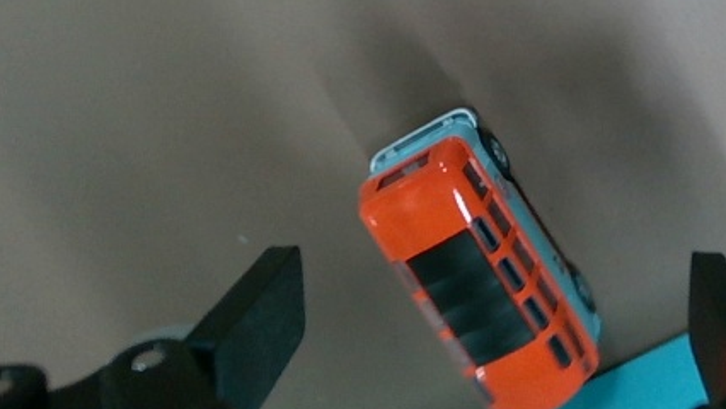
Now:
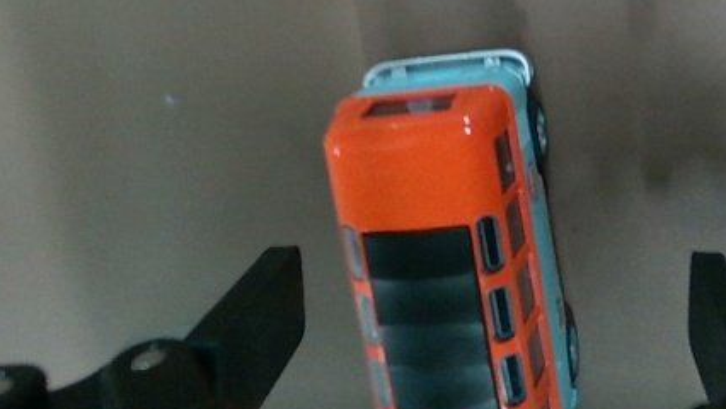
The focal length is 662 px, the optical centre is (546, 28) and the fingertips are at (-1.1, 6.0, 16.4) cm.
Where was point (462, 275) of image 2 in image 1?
[475, 258]
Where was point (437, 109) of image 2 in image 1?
[421, 166]
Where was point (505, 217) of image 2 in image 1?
[489, 214]
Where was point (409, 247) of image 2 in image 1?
[436, 256]
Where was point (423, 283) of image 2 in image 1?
[455, 275]
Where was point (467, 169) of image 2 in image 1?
[453, 194]
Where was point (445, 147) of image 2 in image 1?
[435, 186]
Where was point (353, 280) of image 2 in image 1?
[411, 293]
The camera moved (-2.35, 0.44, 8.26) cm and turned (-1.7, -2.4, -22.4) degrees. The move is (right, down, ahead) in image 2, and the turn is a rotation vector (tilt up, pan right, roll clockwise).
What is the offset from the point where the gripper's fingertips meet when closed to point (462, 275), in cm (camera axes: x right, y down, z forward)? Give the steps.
Match in image 1: (475, 258)
Lens distortion: small
Without the rotation = (475, 258) rotated by (1.7, 2.4, 22.4) degrees = (426, 197)
Shift in y = 197 − 275 = -78 px
Pixels from centre = 197 − 28 = 169 px
Depth = (focal length × move down − pixels from centre × move ahead) ÷ shift = (662 × 0.44 − 169 × 8.26) ÷ (-78) = (291.28 − 1395.94) ÷ (-78) = -1104.66 ÷ (-78) = 14.2 cm
Right of the camera = (x − centre x) × depth ÷ focal length = (462 − 546) × 14.2 ÷ 662 = -1.8 cm
Down from the camera = (y − centre y) × depth ÷ focal length = (275 − 28) × 14.2 ÷ 662 = 5.3 cm
From the fingertips = (right, down, depth) − fingertips = (-1.8, 5.3, 14.2) − (-1.1, 6.0, 16.4) = (-0.7, -0.7, -2.2) cm
Between the fingers? yes
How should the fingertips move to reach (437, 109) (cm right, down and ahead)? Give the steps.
Match in image 1: (421, 166)
Lens distortion: small, but the shift is too small to rely on once the turn is undone
Estimated depth ≈ 15.1 cm
Right of the camera = (x − centre x) × depth ÷ focal length = (437 − 546) × 15.1 ÷ 662 = -2.5 cm
Down from the camera = (y − centre y) × depth ÷ focal length = (109 − 28) × 15.1 ÷ 662 = 1.8 cm
From the fingertips = (right, down, depth) − fingertips = (-2.5, 1.8, 15.1) − (-1.1, 6.0, 16.4) = (-1.4, -4.2, -1.3) cm
Between the fingers? no
